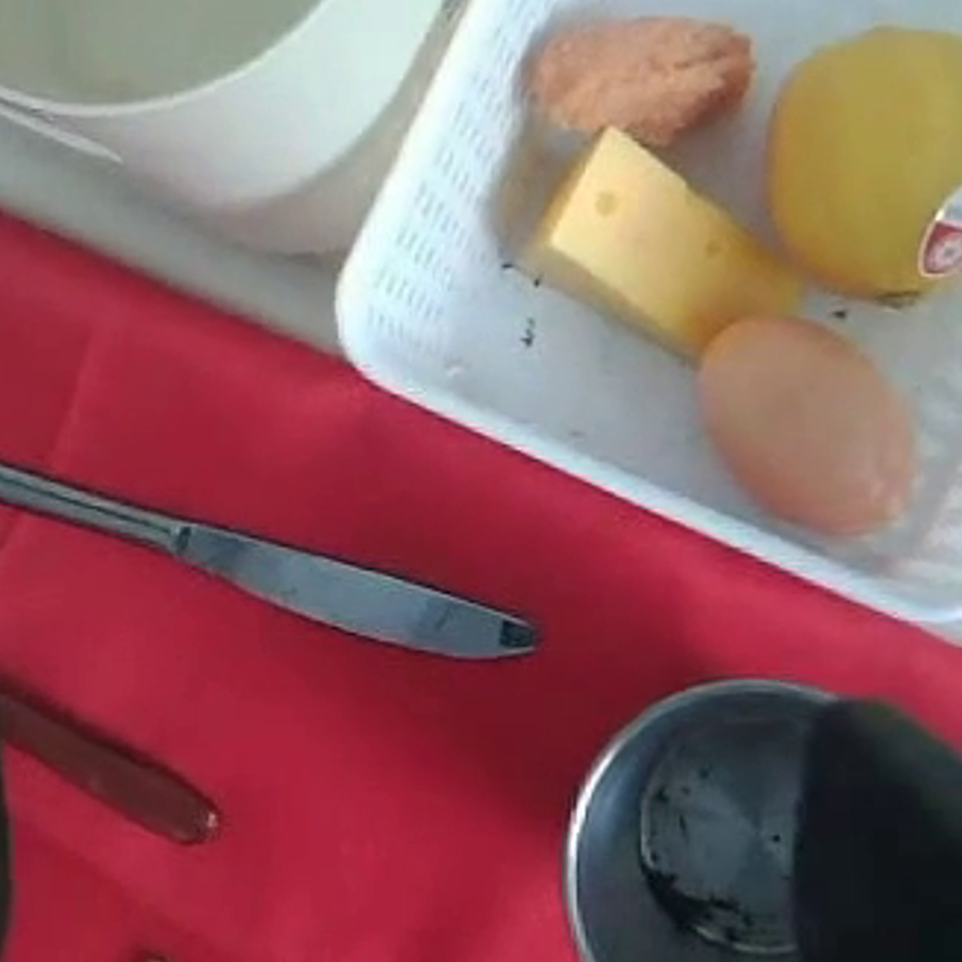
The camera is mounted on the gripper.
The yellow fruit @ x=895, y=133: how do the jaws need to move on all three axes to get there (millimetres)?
right: 113, then up: 14, then forward: 219
